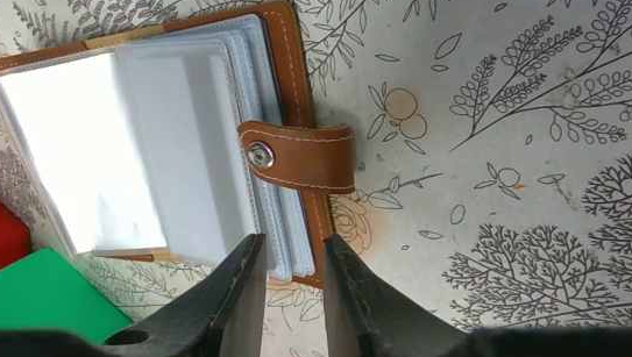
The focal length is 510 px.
Operator: Estimate how far from the lens pixel <414, 11> is. Answer in a sentence.
Robot: The estimated depth of pixel <414, 11> from the camera is 13.8 cm.
Operator: Estimate how far from the lens pixel <168, 5> is. Answer in a sentence.
Robot: The estimated depth of pixel <168, 5> from the camera is 18.6 cm.
Operator: Estimate how far from the lens pixel <481, 127> is. Answer in a sentence.
Robot: The estimated depth of pixel <481, 127> from the camera is 14.1 cm.
